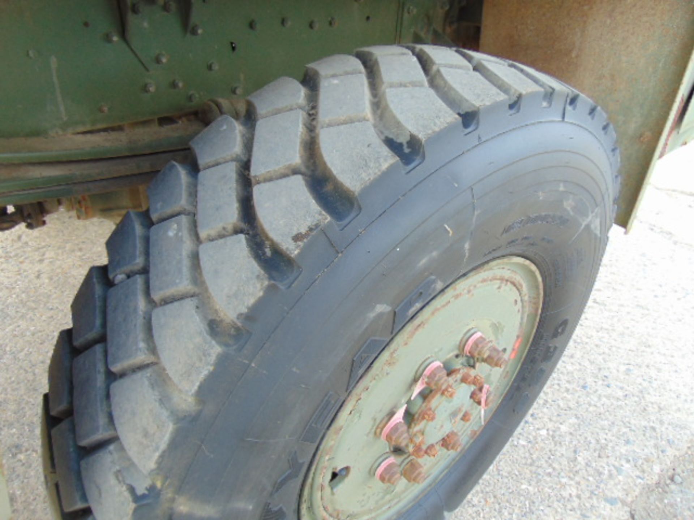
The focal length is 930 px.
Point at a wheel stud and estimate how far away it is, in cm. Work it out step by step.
Position in the image: (482, 349)
Edge pixels: (463, 337), (506, 363)
Span in pixels = √((506 - 463)² + (363 - 337)²) = 50 px
Physical span ≈ 6.2 cm
Distance from the camera = focal length × physical span / span in pixels = 930 × 6.2 / 50 = 115.3 cm
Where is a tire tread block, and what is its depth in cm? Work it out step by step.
Position in the image: (91, 397)
Edge pixels: (91, 347), (93, 446)
Span in pixels = √((93 - 91)² + (446 - 347)²) = 99 px
Physical span ≈ 9.8 cm
Distance from the camera = focal length × physical span / span in pixels = 930 × 9.8 / 99 = 92.1 cm
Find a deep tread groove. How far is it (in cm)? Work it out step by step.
Position in the image: (255, 226)
Edge pixels: (248, 110), (277, 284)
Span in pixels = √((277 - 248)² + (284 - 110)²) = 176 px
Physical span ≈ 16.9 cm
Distance from the camera = focal length × physical span / span in pixels = 930 × 16.9 / 176 = 89.3 cm
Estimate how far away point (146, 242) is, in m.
0.97
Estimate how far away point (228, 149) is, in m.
0.97
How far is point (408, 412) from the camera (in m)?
1.13
